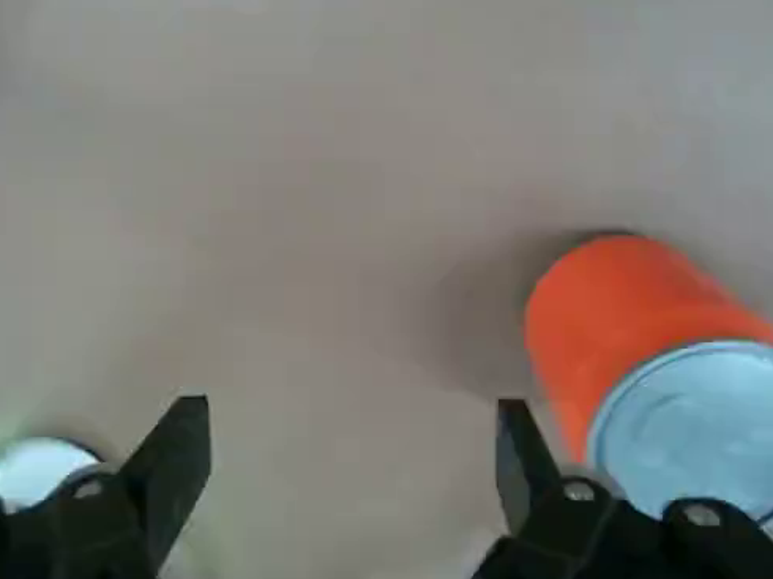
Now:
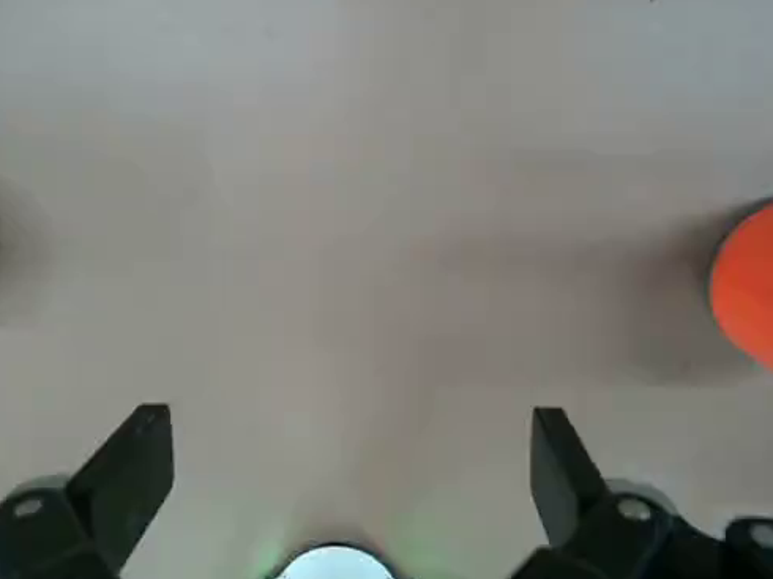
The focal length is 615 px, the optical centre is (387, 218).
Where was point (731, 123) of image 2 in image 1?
[603, 139]
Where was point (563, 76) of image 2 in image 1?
[446, 14]
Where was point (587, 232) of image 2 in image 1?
[413, 195]
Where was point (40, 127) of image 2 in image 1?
out of view
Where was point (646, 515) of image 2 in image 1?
on the gripper
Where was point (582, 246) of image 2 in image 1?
[403, 209]
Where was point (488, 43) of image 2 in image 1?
out of view
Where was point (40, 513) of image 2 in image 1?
on the gripper
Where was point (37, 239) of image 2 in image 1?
out of view
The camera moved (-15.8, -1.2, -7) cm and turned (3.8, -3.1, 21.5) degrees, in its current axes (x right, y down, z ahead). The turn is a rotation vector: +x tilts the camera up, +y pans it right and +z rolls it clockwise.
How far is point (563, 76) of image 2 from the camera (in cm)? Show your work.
Match in image 1: (446, 14)
Lens distortion: small
Without the rotation = (446, 14) rotated by (-3.8, 3.1, -21.5) degrees = (407, 44)
Disparity in x = 407 - 563 = -156 px
Pixels from centre = 407 - 387 = 20 px
Depth = (focal length * move right - pixels from centre * move ahead) / disparity = (615 * (-15.8) - 20 * (-7)) / (-156) = (-9717 - (-140)) / (-156) = -9577 / (-156) = 61.4 cm
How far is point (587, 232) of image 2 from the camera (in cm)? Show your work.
Match in image 1: (413, 195)
Lens distortion: small
Without the rotation = (413, 195) rotated by (-3.8, 3.1, -21.5) degrees = (443, 221)
Disparity in x = 443 - 587 = -144 px
Pixels from centre = 443 - 387 = 56 px
Depth = (focal length * move right - pixels from centre * move ahead) / disparity = (615 * (-15.8) - 56 * (-7)) / (-144) = (-9717 - (-392)) / (-144) = -9325 / (-144) = 64.8 cm
